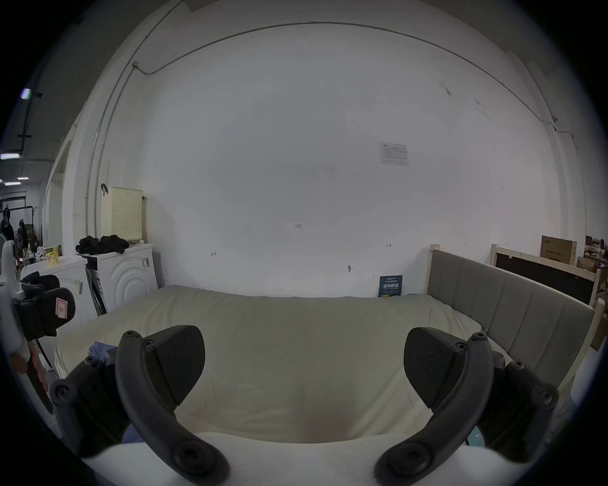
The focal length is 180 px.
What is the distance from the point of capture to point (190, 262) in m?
1.273

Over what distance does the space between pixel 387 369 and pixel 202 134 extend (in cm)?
185.9

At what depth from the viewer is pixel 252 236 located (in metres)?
1.204

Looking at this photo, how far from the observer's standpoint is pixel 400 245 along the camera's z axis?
113.7 centimetres

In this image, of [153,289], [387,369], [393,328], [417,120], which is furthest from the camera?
[153,289]

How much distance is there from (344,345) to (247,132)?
1442 millimetres

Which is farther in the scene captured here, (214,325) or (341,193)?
(341,193)

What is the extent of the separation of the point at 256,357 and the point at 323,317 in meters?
0.421

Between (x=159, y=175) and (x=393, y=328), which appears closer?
(x=393, y=328)

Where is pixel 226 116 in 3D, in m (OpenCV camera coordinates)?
(-0.621, -1.013, 1.113)

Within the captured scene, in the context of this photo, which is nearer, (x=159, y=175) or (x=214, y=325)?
(x=214, y=325)

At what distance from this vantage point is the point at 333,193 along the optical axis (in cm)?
113.3

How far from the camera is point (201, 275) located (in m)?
1.274

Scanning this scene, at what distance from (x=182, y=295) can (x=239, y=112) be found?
1.425 meters

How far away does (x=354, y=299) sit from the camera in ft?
3.577

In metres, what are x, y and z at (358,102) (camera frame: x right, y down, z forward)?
(0.409, -1.052, 1.032)

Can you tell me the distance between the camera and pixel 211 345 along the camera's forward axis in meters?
0.599

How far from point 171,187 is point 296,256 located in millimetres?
1226

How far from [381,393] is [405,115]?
1.660 m

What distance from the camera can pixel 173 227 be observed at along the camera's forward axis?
125.4 centimetres

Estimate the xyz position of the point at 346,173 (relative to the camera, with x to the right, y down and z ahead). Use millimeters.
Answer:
(280, -459, 1111)

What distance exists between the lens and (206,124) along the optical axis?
1130 mm

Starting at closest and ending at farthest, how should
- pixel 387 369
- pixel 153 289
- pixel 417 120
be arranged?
pixel 387 369 → pixel 417 120 → pixel 153 289
